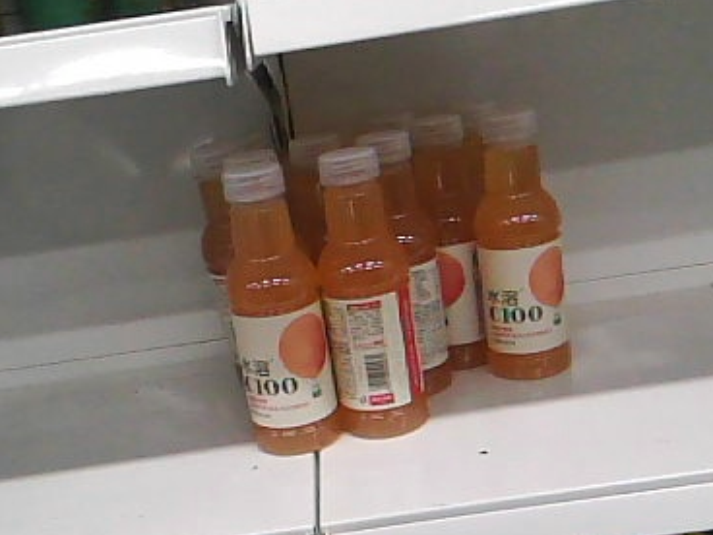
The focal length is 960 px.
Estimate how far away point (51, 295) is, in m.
0.864
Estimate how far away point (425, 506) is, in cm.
58.1
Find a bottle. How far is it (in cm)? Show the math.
Pixel: (518, 212)
Opposite edges: (507, 112), (530, 378)
Size in pixels = √((530 - 507)² + (378 - 112)²) = 267 px
Real size ≈ 19.7 cm
Distance from the camera = focal length · real size / size in pixels = 960 · 19.7 / 267 = 70.8 cm
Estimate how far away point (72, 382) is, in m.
0.869
